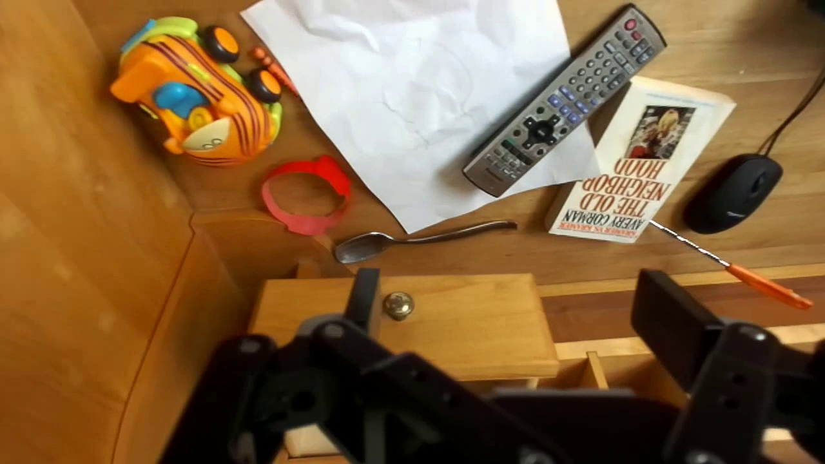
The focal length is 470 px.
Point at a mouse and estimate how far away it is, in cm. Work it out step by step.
Location: (737, 189)
Edge pixels: (713, 176), (752, 213)
Size in the image = sqrt((752 - 713)**2 + (213 - 176)**2) = 54 px
Physical size ~ 5.7 cm
Depth = focal length * physical size / size in the image = 470 * 5.7 / 54 = 49.6 cm
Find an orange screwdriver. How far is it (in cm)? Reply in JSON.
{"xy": [766, 285], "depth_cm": 52.1}
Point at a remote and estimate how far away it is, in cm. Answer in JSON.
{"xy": [628, 44], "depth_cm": 37.3}
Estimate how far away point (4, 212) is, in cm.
27.8
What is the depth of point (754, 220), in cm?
54.6
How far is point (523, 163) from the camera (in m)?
0.440
